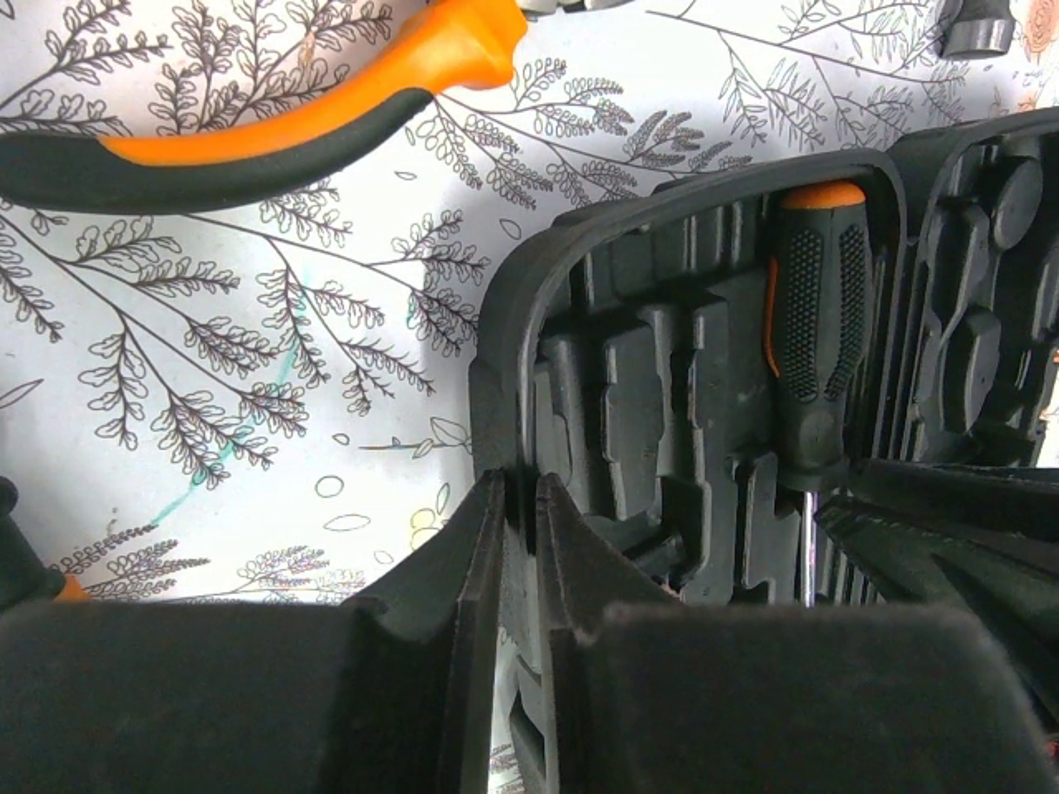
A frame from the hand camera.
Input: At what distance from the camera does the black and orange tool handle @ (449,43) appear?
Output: about 11.6 centimetres
